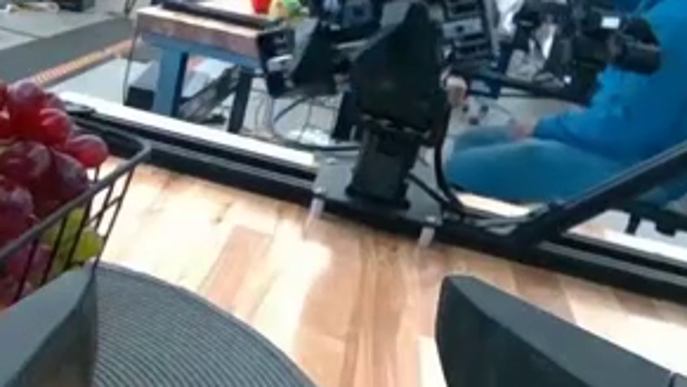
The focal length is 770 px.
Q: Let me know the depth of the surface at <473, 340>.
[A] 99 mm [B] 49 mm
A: A
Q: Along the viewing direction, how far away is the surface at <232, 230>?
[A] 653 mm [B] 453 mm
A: A
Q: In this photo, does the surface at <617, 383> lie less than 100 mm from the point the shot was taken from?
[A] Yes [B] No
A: A
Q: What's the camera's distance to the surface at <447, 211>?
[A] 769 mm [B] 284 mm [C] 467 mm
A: A
